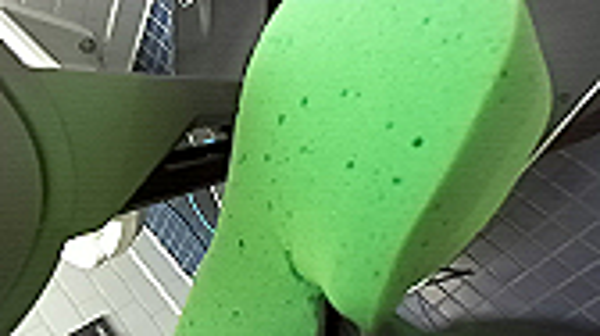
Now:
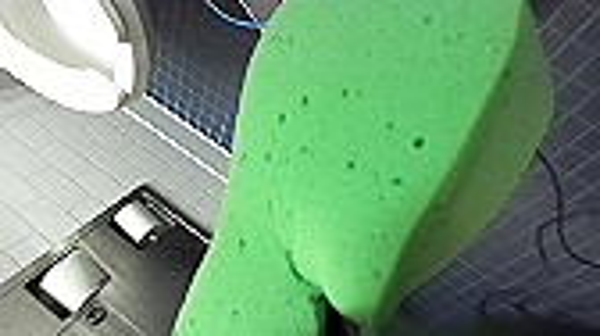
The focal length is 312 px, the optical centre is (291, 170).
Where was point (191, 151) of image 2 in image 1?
[162, 284]
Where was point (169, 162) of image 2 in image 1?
[136, 293]
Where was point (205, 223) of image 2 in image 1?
out of view
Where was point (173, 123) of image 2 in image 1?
[153, 248]
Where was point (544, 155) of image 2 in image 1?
out of view
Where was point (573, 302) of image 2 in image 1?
out of view
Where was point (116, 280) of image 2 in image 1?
out of view
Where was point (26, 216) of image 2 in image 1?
out of view
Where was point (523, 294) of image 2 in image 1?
out of view
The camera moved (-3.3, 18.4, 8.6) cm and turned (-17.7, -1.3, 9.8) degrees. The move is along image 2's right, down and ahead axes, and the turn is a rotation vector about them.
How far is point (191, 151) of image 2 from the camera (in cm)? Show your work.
Match in image 1: (162, 284)
Lens distortion: small
Corrected for the turn = (162, 284) rotated by (17.7, 1.3, -9.8) degrees = (190, 201)
Disparity in y = 201 − 151 = 50 px
Pixels from centre = 201 − 170 = 31 px
Depth = (focal length × move down − pixels from centre × move ahead) ÷ disparity = (312 × 18.4 − 31 × 8.6) ÷ 50 = (5740.8 − 266.6) ÷ 50 = 5474.2 ÷ 50 = 109.5 cm
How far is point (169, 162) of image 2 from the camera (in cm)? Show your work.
Match in image 1: (136, 293)
Lens distortion: small
Corrected for the turn = (136, 293) rotated by (17.7, 1.3, -9.8) degrees = (170, 212)
Disparity in y = 212 − 162 = 50 px
Pixels from centre = 212 − 170 = 42 px
Depth = (focal length × move down − pixels from centre × move ahead) ÷ disparity = (312 × 18.4 − 42 × 8.6) ÷ 50 = (5740.8 − 361.2) ÷ 50 = 5379.6 ÷ 50 = 107.6 cm
